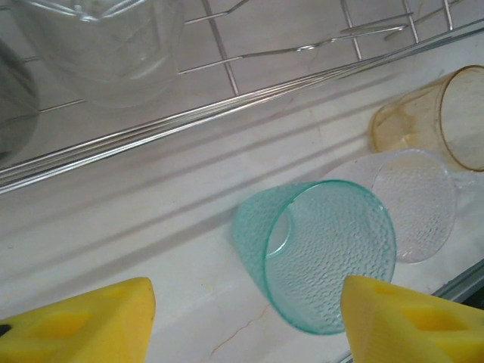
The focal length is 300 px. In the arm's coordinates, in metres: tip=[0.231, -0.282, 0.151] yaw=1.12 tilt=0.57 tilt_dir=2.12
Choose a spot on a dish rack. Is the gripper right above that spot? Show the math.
Dish rack: pixel (17, 175)
Where the gripper would land: (187, 233)
Error right in the image: about -0.106 m
Error up in the image: about 0.042 m
Image right, in the arm's axes = (cos(yaw), sin(yaw)) = (cos(1.12), sin(1.12)) = (0.436, 0.900)
Image up, in the arm's axes = (-sin(yaw), cos(yaw)) = (-0.900, 0.436)
Move = error right * image right + error up * image up = -0.106 * (0.436, 0.900) + 0.042 * (-0.900, 0.436) = (-0.084, -0.077) m
Goal = tip + move = (0.231, -0.282) + (-0.084, -0.077) = (0.147, -0.359) m
Distance to move = sqrt((-0.084)^2 + (-0.077)^2) = 0.114 m
Lined up (within 0.02 m)? 0.114 >= 0.02, so no
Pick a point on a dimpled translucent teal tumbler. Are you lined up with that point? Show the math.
Dimpled translucent teal tumbler: pixel (305, 236)
Where the gripper would land: (187, 233)
Error right in the image: about 0.084 m
Error up in the image: about -0.004 m
Image right, in the arm's axes = (cos(yaw), sin(yaw)) = (cos(1.12), sin(1.12)) = (0.436, 0.900)
Image up, in the arm's axes = (-sin(yaw), cos(yaw)) = (-0.900, 0.436)
Move = error right * image right + error up * image up = 0.084 * (0.436, 0.900) + (-0.004) * (-0.900, 0.436) = (0.040, 0.074) m
Goal = tip + move = (0.231, -0.282) + (0.040, 0.074) = (0.271, -0.208) m
Distance to move = sqrt(0.040^2 + 0.074^2) = 0.084 m
Lined up (within 0.02 m)? 0.084 >= 0.02, so no
